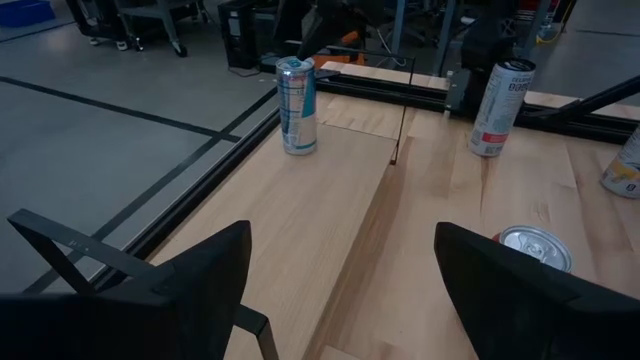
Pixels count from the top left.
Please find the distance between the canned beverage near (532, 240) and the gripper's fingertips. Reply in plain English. Distance from the claw tips to the canned beverage near (532, 240) is estimated at 9.3 inches.
